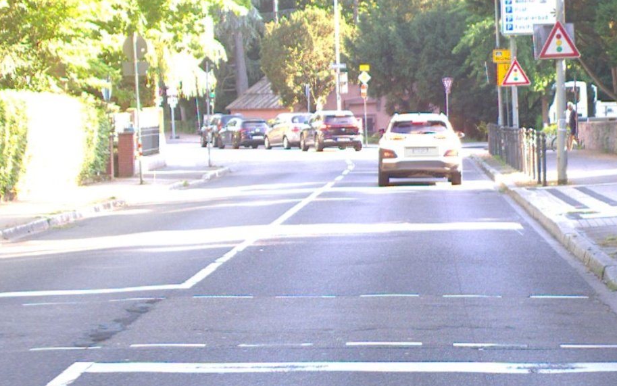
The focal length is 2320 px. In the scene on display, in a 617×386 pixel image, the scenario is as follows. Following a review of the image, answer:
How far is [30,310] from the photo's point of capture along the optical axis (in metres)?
19.3

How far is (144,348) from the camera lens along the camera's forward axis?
15.6m

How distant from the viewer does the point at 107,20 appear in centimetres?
5592

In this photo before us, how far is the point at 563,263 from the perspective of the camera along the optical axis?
80.0ft

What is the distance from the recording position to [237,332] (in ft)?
54.3

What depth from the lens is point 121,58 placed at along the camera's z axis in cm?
6806

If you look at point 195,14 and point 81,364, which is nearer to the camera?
point 81,364

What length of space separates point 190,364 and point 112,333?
221cm

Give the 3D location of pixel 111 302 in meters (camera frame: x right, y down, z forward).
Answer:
(-1.67, 0.92, 19.79)

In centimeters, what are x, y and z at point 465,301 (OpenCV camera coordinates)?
(130, 89, 1925)

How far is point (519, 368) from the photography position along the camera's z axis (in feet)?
47.3

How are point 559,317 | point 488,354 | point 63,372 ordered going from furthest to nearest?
point 559,317 → point 488,354 → point 63,372

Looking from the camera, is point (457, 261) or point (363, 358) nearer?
point (363, 358)

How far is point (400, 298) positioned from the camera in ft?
64.8

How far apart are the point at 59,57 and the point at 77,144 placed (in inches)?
282

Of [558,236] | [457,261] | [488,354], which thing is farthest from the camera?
[558,236]

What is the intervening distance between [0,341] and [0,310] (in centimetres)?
295

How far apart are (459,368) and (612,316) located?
413 cm

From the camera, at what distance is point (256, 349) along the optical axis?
15419mm

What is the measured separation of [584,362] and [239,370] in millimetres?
2230

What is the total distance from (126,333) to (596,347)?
3.44 meters

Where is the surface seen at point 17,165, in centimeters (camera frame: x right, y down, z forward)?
(-531, -51, 4251)

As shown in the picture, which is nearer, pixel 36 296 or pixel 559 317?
pixel 559 317
